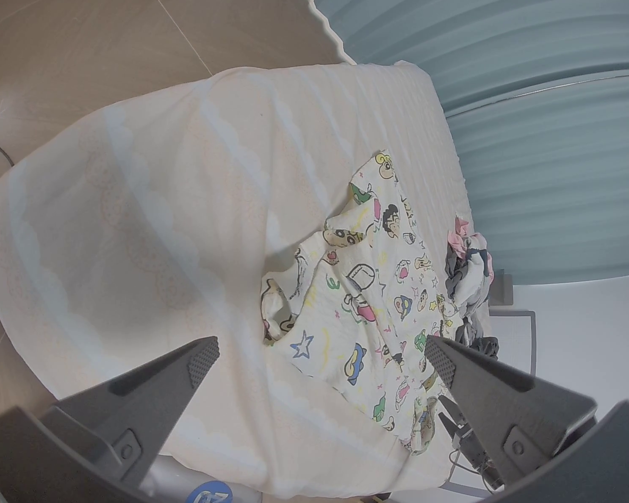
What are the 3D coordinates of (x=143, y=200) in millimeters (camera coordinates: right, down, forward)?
(-103, -29, 110)

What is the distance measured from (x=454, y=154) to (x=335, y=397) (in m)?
1.225

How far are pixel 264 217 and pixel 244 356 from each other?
106mm

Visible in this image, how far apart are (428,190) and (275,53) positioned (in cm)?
84.8

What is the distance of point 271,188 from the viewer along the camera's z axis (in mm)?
180

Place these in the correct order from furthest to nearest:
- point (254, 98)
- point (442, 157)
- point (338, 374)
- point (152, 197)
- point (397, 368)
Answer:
point (442, 157) → point (397, 368) → point (338, 374) → point (254, 98) → point (152, 197)

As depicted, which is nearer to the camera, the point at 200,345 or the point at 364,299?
the point at 200,345

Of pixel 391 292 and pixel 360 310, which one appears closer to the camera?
pixel 360 310

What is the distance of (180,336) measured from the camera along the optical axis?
0.400 feet

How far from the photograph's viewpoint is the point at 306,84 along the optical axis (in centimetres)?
22.8

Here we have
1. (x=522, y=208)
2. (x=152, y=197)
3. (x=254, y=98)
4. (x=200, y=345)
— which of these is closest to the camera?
(x=200, y=345)

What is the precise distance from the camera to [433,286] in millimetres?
437

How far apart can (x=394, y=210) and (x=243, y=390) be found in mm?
310

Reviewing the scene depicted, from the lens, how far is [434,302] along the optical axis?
44.3 cm

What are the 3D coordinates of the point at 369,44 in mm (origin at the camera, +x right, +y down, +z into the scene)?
(336, -1266, 983)

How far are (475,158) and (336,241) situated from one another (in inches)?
59.68

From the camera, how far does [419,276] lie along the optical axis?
40.2 cm

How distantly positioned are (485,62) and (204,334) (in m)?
1.585

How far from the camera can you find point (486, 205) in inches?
52.01

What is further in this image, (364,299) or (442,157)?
(442,157)

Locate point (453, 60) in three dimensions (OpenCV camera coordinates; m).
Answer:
(0.780, -1.057, 0.822)

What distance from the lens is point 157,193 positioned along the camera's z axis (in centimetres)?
11.6

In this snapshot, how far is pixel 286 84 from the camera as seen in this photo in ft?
0.677
